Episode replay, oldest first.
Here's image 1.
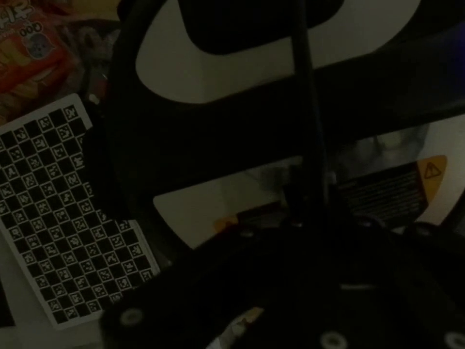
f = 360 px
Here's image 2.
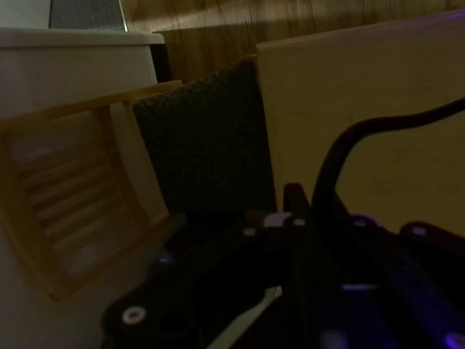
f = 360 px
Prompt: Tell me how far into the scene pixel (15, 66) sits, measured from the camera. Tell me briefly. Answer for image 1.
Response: Approximately 481 millimeters.

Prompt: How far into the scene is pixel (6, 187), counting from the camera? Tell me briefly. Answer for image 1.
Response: About 507 millimeters.

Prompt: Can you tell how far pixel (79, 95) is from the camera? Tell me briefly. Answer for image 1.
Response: Estimated at 465 millimeters.

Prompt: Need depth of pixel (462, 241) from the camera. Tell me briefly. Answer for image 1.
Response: That's 113 millimeters.

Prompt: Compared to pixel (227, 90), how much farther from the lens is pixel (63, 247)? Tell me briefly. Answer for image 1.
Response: 302 millimeters behind.

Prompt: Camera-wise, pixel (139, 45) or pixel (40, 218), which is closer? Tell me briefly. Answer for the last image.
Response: I'd say pixel (40, 218).

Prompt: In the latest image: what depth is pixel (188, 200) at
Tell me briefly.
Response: Somewhere near 1162 millimeters.

